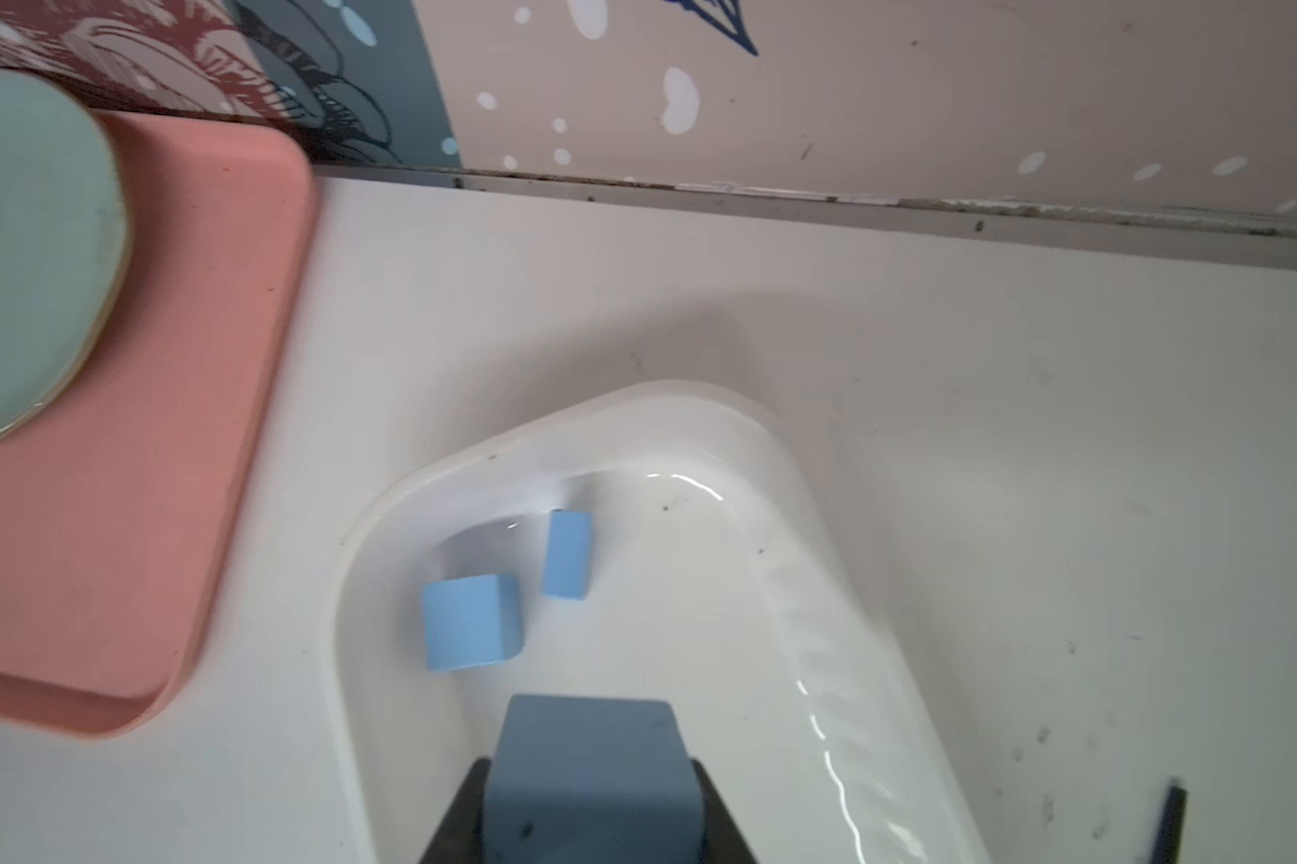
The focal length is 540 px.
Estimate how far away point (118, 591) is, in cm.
24.0
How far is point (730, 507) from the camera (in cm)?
22.5
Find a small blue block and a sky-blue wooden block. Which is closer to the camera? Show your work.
Small blue block: pixel (470, 606), depth ≈ 19.8 cm
Sky-blue wooden block: pixel (593, 800), depth ≈ 7.5 cm
Comparison: 7.5 < 19.8
Answer: sky-blue wooden block
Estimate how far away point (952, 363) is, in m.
0.236
